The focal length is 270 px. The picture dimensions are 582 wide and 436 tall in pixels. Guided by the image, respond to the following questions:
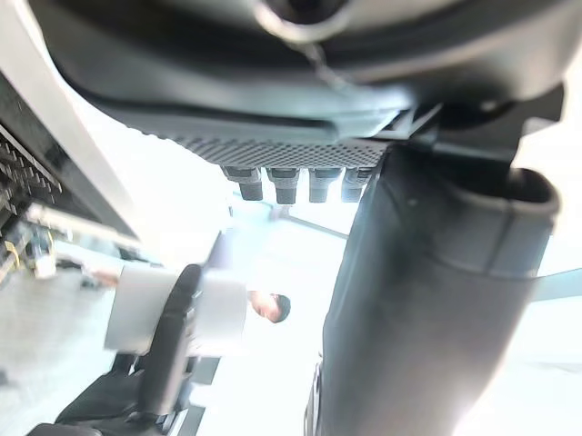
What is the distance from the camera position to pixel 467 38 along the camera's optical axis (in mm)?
38

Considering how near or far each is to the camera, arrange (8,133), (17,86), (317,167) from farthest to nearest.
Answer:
(8,133), (17,86), (317,167)

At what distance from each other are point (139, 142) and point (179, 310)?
190mm

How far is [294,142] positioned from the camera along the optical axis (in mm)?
65

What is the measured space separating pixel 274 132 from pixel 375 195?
2.8 cm

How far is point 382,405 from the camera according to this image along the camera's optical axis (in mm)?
67

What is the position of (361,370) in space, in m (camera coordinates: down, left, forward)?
(0.035, -0.015, 0.069)

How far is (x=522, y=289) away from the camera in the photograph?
0.05 metres

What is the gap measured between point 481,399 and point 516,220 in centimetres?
3.9

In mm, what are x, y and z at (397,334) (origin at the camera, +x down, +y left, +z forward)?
(23, -21, 60)

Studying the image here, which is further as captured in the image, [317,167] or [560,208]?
[317,167]

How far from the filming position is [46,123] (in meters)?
0.20

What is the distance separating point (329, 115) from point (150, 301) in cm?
20.8

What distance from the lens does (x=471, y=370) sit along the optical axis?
0.06 meters

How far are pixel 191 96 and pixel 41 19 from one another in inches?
0.94

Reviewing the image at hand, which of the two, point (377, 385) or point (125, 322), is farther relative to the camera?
point (125, 322)

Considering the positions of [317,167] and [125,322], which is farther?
[125,322]

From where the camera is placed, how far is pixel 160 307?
0.20m

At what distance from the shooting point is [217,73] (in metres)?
0.04

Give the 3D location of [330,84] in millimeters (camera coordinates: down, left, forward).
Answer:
(-25, -4, 45)

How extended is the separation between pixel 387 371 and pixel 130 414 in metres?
0.23

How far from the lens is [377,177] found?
6.6cm

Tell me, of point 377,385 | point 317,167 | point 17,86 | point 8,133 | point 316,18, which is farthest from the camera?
point 8,133
